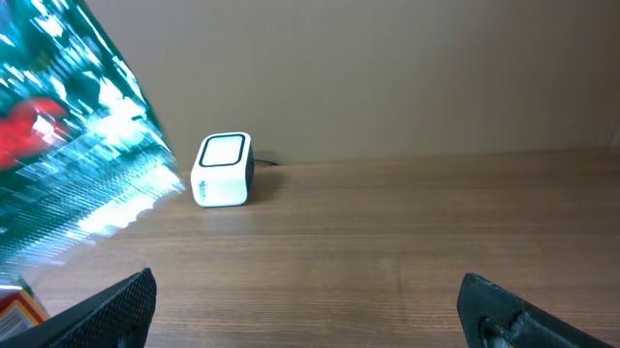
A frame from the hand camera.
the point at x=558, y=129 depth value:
581 millimetres.
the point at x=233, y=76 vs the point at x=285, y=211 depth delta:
87 millimetres.
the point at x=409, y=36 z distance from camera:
529 millimetres.
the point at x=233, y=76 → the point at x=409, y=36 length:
317 millimetres.
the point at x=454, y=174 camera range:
548 millimetres.
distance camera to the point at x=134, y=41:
564 millimetres.
